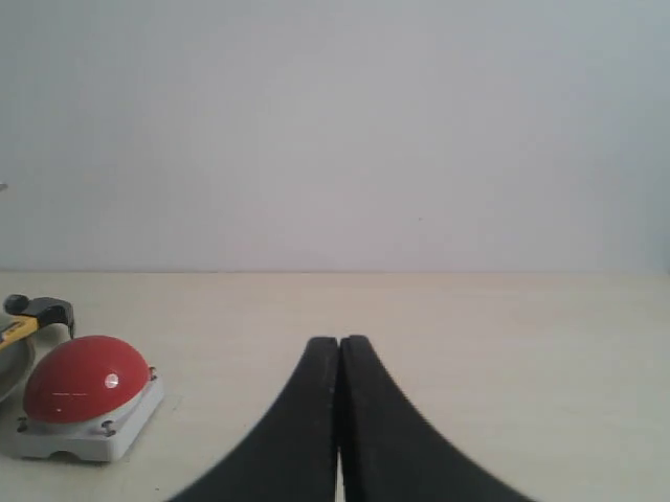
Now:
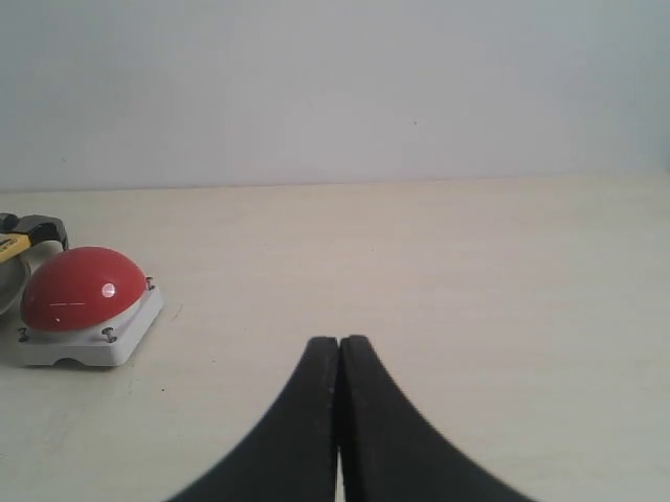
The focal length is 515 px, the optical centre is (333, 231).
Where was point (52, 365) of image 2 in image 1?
[48, 458]
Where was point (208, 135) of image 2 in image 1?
[219, 223]
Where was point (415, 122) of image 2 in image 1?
[418, 218]
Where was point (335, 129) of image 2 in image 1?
[341, 221]
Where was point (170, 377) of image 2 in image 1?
[165, 475]
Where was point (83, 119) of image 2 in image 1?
[101, 205]
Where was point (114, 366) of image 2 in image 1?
[110, 461]
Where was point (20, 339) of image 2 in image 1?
[18, 429]
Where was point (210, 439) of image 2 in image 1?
out of view
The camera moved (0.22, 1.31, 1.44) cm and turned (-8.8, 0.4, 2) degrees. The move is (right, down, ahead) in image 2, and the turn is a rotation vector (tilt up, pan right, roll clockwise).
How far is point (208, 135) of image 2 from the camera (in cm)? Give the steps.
In image 1: (219, 223)
Lens distortion: small
Without the rotation = (219, 223) rotated by (8.8, -0.4, -2) degrees = (212, 147)
Disparity in y = 147 − 135 = 12 px
Pixels from centre = 147 − 231 = -84 px
Depth = (focal length × move down − pixels from centre × move ahead) ÷ disparity = (515 × 1.31 − (-84) × 1.44) ÷ 12 = (674.65 − (-120.96)) ÷ 12 = 795.61 ÷ 12 = 66.3 cm
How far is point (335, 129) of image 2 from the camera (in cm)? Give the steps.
In image 1: (341, 221)
Lens distortion: small
Without the rotation = (341, 221) rotated by (8.8, -0.4, -2) degrees = (336, 141)
Disparity in y = 141 − 129 = 12 px
Pixels from centre = 141 − 231 = -90 px
Depth = (focal length × move down − pixels from centre × move ahead) ÷ disparity = (515 × 1.31 − (-90) × 1.44) ÷ 12 = (674.65 − (-129.6)) ÷ 12 = 804.25 ÷ 12 = 67.0 cm
